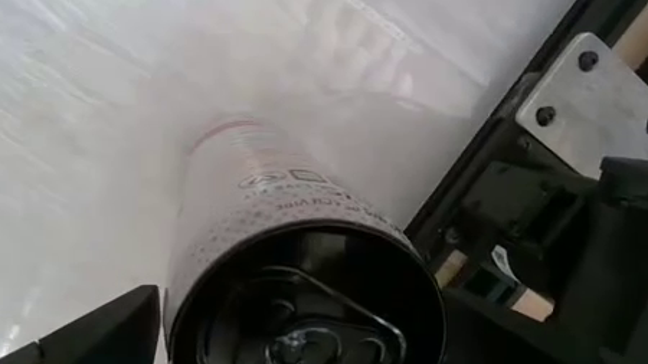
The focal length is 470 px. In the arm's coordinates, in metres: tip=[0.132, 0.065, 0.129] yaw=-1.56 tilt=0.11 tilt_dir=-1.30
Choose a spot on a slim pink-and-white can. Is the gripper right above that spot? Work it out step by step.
Slim pink-and-white can: pixel (268, 182)
Where the gripper would land: (304, 305)
Error right in the image ≈ -0.009 m
Error up in the image ≈ 0.030 m
Image right, in the arm's axes = (cos(yaw), sin(yaw)) = (cos(-1.56), sin(-1.56)) = (0.011, -1.000)
Image up, in the arm's axes = (-sin(yaw), cos(yaw)) = (1.000, 0.011)
Move = error right × image right + error up × image up = -0.009 × (0.011, -1.000) + 0.030 × (1.000, 0.011) = (0.030, 0.009) m
Goal = tip + move = (0.132, 0.065) + (0.030, 0.009) = (0.162, 0.074) m
Length of the move = √(0.030² + 0.009²) = 0.031 m
Lined up (within 0.02 m)? 0.031 ≥ 0.02, so no
